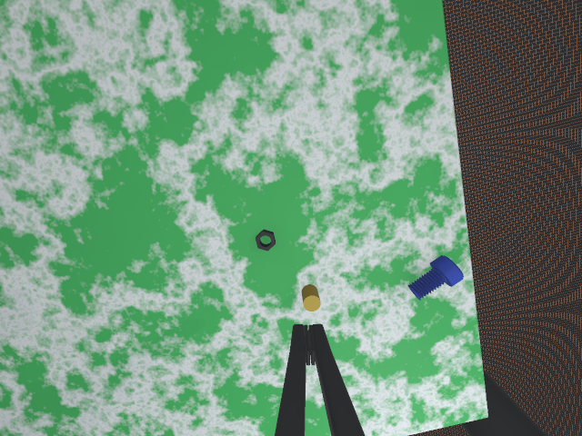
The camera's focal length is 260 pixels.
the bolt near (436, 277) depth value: 0.276 metres
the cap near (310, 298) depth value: 0.272 metres
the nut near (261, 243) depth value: 0.279 metres
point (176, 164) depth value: 0.265 metres
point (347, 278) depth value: 0.296 metres
